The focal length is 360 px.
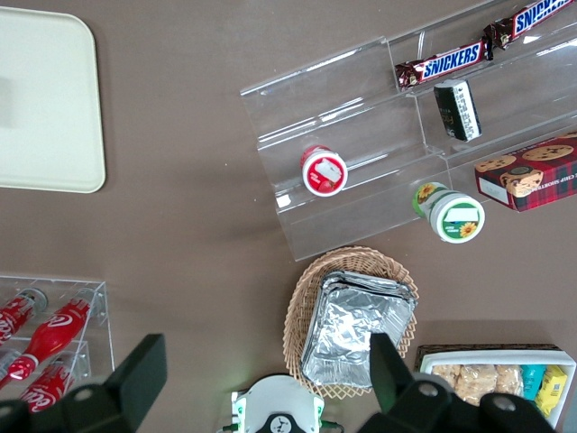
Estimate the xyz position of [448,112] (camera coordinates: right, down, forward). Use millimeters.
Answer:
(193, -127, 449)

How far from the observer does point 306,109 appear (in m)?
0.557

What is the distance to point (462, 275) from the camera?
660mm

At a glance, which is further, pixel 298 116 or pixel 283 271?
pixel 283 271

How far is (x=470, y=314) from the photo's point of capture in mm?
685

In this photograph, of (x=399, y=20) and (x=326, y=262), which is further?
(x=326, y=262)

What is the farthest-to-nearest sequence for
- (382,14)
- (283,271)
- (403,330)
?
(283,271) → (403,330) → (382,14)

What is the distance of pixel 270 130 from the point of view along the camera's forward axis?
566mm

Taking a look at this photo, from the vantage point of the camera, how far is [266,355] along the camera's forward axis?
69.7 cm

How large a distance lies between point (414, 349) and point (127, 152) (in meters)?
0.630

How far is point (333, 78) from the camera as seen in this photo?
547 mm

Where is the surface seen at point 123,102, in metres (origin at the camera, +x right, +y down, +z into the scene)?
(-0.259, -0.169, 0.545)

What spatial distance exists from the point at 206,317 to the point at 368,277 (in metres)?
0.309

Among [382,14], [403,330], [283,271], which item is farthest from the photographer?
[283,271]

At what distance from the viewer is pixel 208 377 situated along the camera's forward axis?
0.702 meters

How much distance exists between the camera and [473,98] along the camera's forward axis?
551 mm

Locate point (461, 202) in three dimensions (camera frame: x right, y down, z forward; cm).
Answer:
(16.8, -1.1, 36.0)

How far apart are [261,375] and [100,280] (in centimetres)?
35.0

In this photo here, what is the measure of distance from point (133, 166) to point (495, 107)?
58.0 cm

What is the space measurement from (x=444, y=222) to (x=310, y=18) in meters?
0.356

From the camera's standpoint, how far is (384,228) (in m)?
0.516

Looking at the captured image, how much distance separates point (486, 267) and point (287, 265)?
363mm
